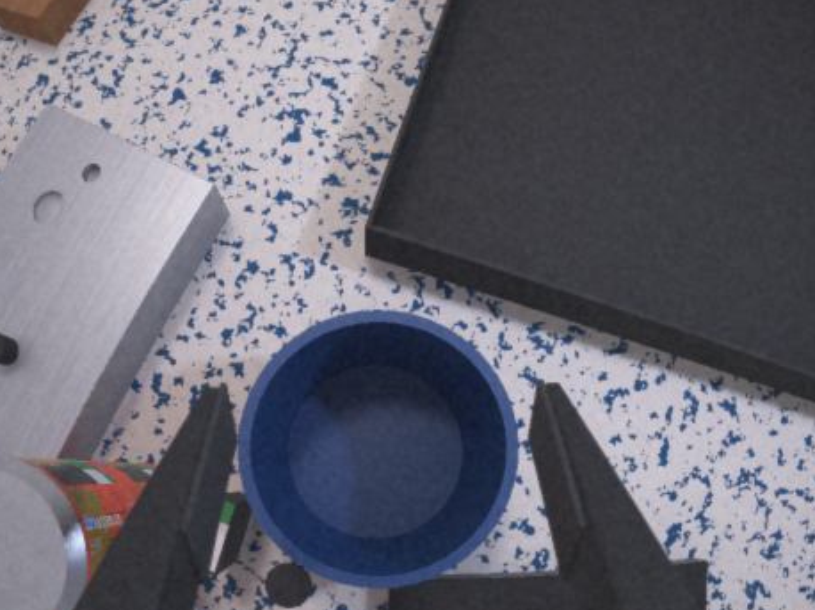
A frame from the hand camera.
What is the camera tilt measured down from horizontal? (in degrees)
76
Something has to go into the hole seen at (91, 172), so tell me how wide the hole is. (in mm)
9
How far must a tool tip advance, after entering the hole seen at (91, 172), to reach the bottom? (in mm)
6
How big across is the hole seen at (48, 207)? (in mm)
17
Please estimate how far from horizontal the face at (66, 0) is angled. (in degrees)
90
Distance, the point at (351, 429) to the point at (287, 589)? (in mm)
77
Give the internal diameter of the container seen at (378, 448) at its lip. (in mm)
87
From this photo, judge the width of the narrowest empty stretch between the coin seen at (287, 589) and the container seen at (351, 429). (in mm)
19
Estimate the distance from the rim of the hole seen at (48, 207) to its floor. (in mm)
4
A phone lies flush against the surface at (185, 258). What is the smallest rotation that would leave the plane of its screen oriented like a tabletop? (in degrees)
90
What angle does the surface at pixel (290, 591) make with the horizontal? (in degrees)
0
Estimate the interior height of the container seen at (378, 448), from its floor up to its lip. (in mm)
68
